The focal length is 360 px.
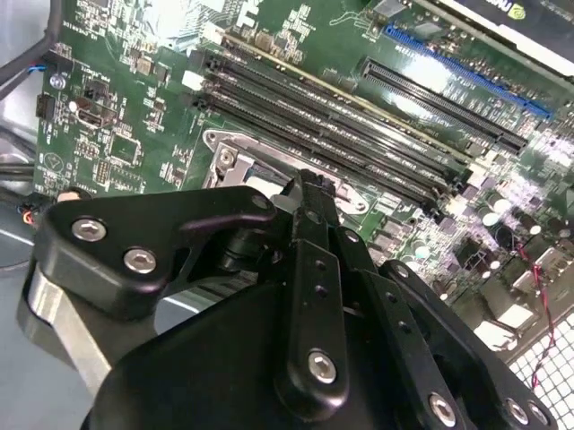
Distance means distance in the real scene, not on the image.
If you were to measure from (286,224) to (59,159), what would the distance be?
0.17 m

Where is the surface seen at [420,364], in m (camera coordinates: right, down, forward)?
(0.028, 0.031, 0.073)

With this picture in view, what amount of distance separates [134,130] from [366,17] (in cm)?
13.5

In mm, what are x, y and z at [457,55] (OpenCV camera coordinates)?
(77, -71, 158)

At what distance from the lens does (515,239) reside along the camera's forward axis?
0.636ft

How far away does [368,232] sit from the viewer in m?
0.22

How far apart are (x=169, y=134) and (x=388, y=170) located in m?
0.12

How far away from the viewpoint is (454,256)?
0.22 meters

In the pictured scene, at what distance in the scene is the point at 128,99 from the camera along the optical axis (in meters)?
0.19

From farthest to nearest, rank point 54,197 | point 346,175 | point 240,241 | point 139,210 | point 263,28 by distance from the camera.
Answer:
1. point 54,197
2. point 346,175
3. point 263,28
4. point 240,241
5. point 139,210

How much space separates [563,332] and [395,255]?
0.305 ft

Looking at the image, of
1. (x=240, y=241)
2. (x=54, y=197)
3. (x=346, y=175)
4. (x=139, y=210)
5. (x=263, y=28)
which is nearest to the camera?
(x=139, y=210)

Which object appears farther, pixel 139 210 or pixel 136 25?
pixel 136 25

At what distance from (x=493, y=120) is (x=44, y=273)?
0.20 metres

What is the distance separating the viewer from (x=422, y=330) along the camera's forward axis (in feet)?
0.34

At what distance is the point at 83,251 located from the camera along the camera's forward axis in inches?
2.55

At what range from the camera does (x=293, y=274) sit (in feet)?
0.28

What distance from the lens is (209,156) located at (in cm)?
20.3

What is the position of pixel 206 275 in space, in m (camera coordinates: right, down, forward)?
(-0.023, 0.018, 0.103)

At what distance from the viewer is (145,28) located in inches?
6.88

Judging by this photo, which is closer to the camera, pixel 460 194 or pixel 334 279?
pixel 334 279

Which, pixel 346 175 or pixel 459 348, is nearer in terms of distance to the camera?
pixel 459 348
